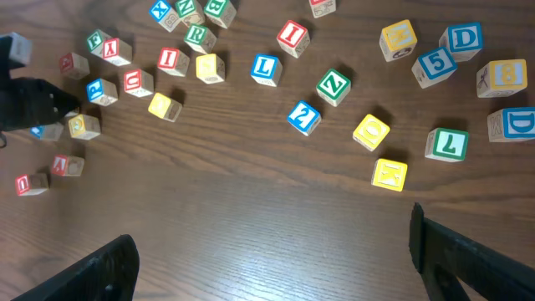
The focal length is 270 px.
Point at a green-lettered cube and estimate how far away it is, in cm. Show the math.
Pixel: (446, 145)
Edges: (443, 161), (449, 130)
Size in the image = sqrt((449 - 443)^2 + (161 - 130)^2) = 32 px
Real size ≈ 3.3 cm
Depth = focal length * real size / size in the image = 270 * 3.3 / 32 = 27.8 cm
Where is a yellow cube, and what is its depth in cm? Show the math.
Pixel: (389, 176)
Edges: (386, 188), (392, 161)
Size in the image = sqrt((392 - 386)^2 + (188 - 161)^2) = 28 px
Real size ≈ 3.1 cm
Depth = focal length * real size / size in the image = 270 * 3.1 / 28 = 29.9 cm
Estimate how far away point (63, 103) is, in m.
0.427
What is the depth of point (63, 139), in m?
0.475
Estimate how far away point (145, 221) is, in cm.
40.9
